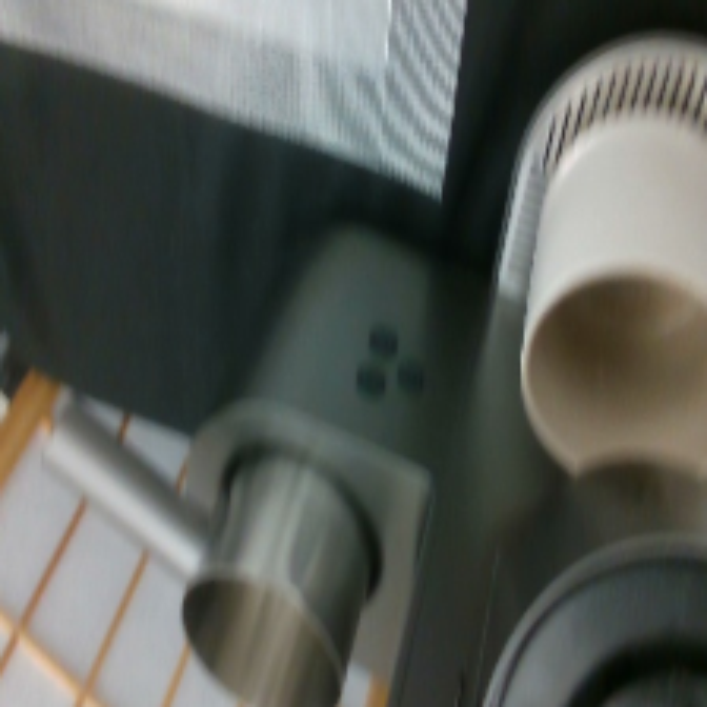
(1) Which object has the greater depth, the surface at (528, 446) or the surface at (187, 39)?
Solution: the surface at (187, 39)
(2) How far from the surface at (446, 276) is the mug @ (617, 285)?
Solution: 97 millimeters
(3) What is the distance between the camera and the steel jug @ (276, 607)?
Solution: 415 millimeters
